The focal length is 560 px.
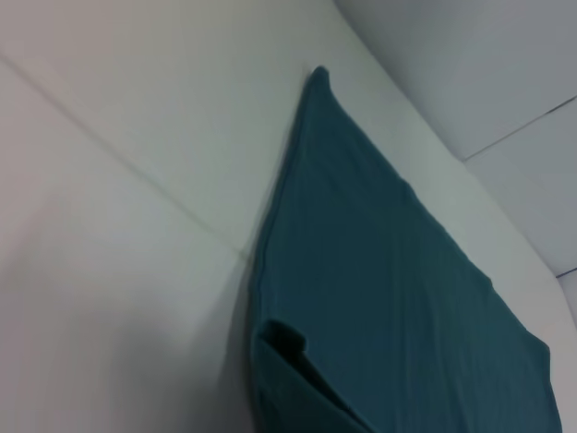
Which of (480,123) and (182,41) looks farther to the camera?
(480,123)

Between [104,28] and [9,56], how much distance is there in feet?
0.292

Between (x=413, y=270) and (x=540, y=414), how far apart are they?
0.268 metres

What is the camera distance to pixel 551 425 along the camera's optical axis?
2.272ft

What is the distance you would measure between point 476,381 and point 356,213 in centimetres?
21.5

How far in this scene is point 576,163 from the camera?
98.8 cm

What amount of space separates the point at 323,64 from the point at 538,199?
579mm

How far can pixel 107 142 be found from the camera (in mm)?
320

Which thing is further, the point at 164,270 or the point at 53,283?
the point at 164,270

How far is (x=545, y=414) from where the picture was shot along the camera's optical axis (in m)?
0.695

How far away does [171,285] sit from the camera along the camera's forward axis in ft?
1.008

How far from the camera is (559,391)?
802 mm

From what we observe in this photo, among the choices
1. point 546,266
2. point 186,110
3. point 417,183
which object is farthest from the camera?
point 546,266

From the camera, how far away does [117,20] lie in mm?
384

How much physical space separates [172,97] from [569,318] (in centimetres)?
98.5

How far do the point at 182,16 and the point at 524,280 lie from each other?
0.747 metres

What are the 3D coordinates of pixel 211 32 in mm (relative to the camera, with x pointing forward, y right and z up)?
(484, -65, 157)

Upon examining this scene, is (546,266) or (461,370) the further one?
(546,266)

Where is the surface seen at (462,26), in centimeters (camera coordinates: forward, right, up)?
(83.9, 25.5, 28.0)

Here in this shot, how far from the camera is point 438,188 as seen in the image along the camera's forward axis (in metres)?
0.809

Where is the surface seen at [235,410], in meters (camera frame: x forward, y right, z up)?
(0.303, -0.028, -0.104)

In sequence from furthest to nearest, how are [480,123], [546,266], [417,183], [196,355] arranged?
[546,266]
[480,123]
[417,183]
[196,355]

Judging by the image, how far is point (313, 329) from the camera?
15.39 inches
